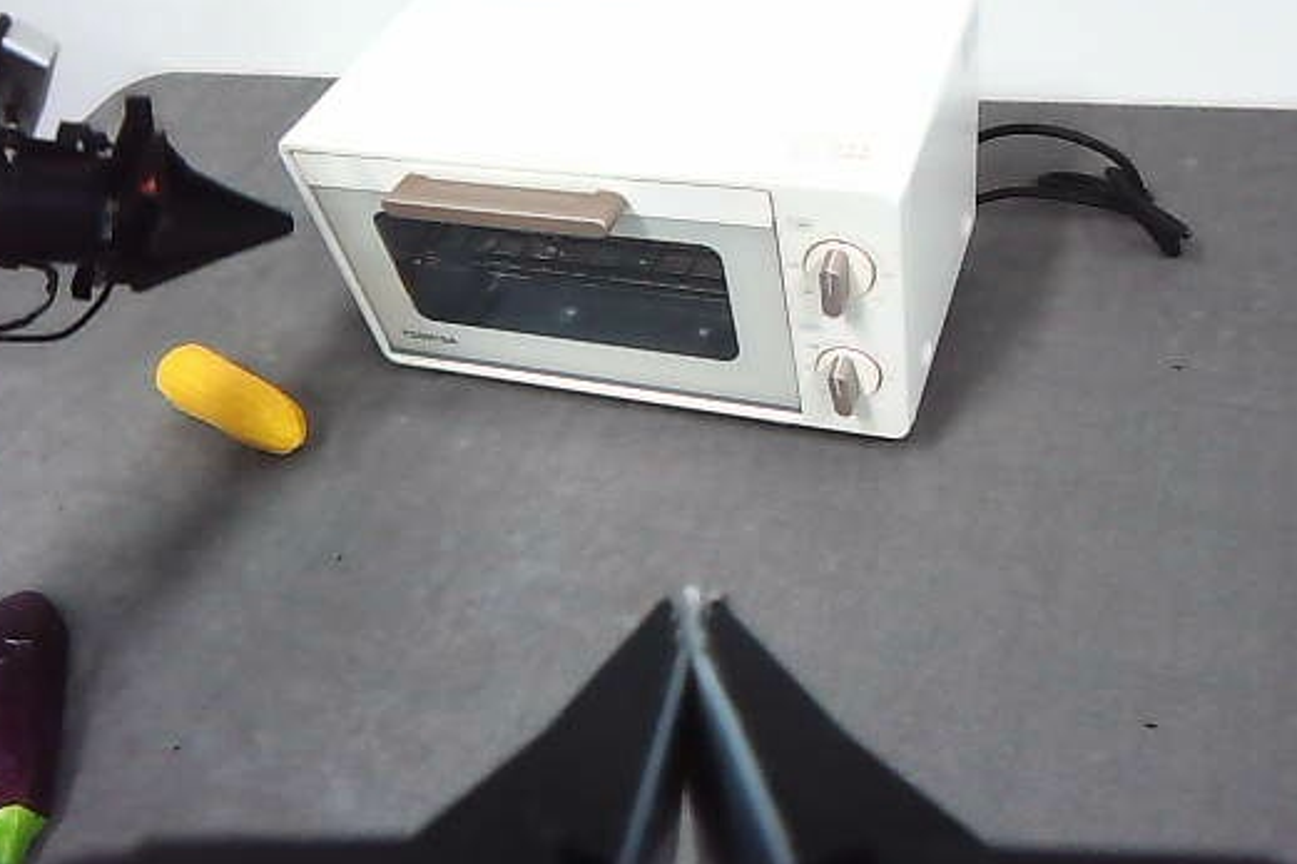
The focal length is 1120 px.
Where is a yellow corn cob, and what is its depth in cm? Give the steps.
Pixel: (207, 384)
Edge pixels: (217, 426), (249, 372)
Size in pixels = sqrt((249 - 217)^2 + (426 - 372)^2) = 63 px
Actual size ≈ 4.0 cm
Depth = focal length * actual size / size in pixels = 1120 * 4.0 / 63 = 71.1 cm
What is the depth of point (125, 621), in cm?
67.2
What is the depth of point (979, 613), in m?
0.593
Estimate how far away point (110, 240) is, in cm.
53.8
